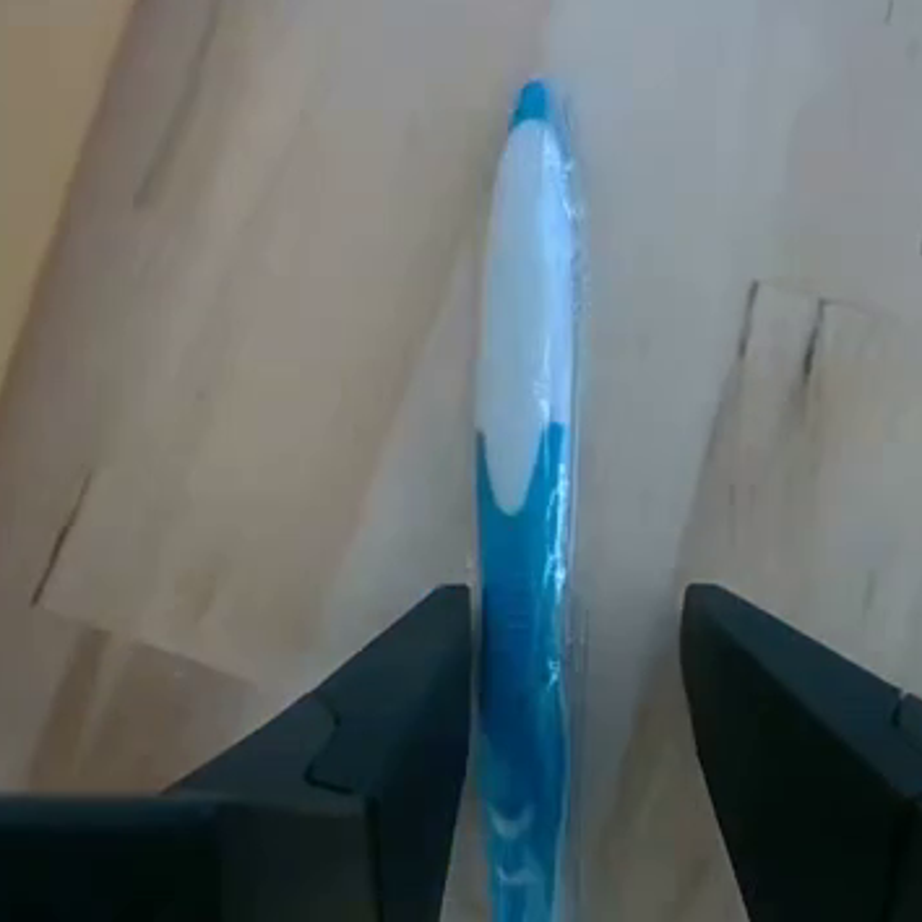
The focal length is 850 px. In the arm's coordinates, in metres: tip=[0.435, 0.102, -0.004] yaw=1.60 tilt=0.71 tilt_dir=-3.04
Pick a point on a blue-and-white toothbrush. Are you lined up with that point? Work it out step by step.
Blue-and-white toothbrush: pixel (527, 321)
Spot straight below the gripper: (590, 613)
Error right in the image ≈ -0.008 m
Error up in the image ≈ 0.040 m
Image right, in the arm's axes = (cos(yaw), sin(yaw)) = (cos(1.60), sin(1.60)) = (-0.029, 1.000)
Image up, in the arm's axes = (-sin(yaw), cos(yaw)) = (-1.000, -0.029)
Move = error right · image right + error up · image up = -0.008 · (-0.029, 1.000) + 0.040 · (-1.000, -0.029) = (-0.040, -0.009) m
Target = tip + move = (0.435, 0.102) + (-0.040, -0.009) = (0.395, 0.093) m
Distance to move = √((-0.040)² + (-0.009)²) = 0.041 m
Lined up (within 0.02 m)? 0.041 ≥ 0.02, so no
